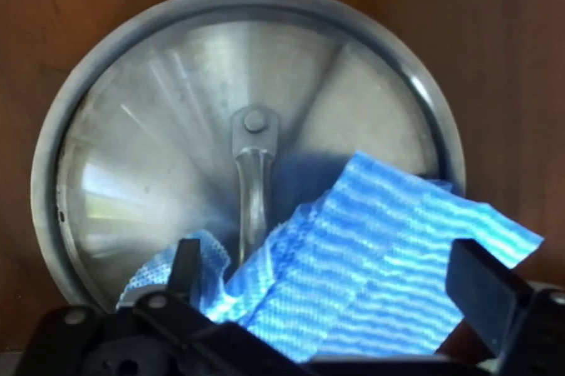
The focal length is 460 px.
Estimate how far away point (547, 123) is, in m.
0.201
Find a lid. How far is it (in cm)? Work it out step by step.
Position in the image: (175, 155)
Edge pixels: (31, 190), (421, 62)
Size in the image = √((421 − 31)² + (190 − 62)²) = 410 px
True size ≈ 17.4 cm
Distance = focal length × true size ÷ size in the image = 460 × 17.4 ÷ 410 = 19.5 cm
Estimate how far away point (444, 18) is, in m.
0.184
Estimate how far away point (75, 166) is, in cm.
20.6
